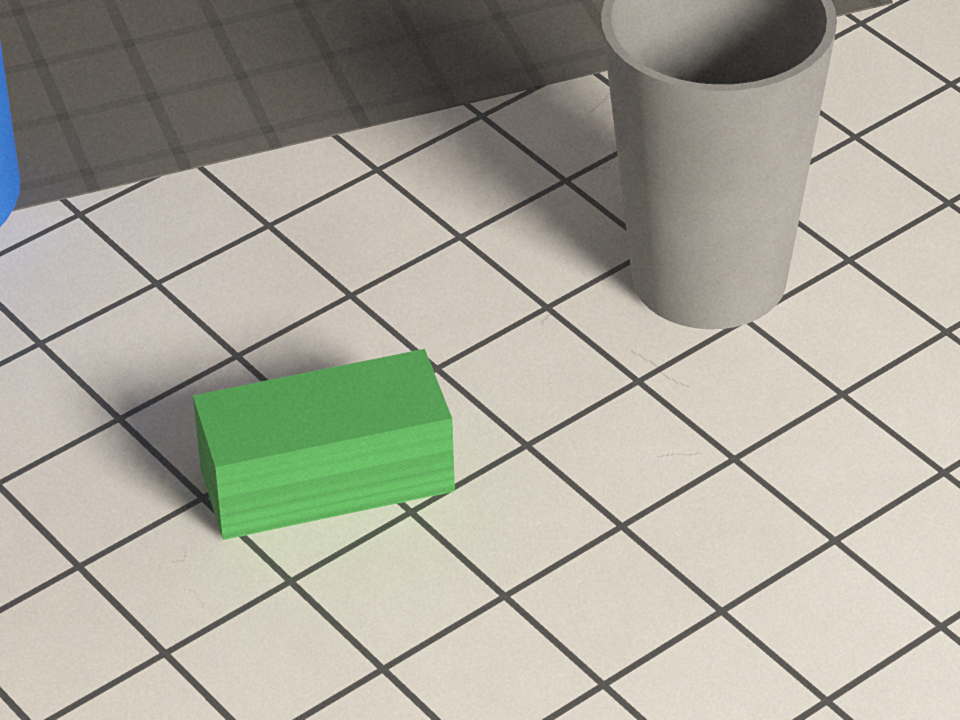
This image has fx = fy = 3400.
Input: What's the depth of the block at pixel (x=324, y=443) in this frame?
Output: 1009 mm
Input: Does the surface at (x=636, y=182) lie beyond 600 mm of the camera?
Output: Yes
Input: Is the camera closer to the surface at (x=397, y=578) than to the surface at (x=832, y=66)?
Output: Yes
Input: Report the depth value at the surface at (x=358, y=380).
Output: 1029 mm
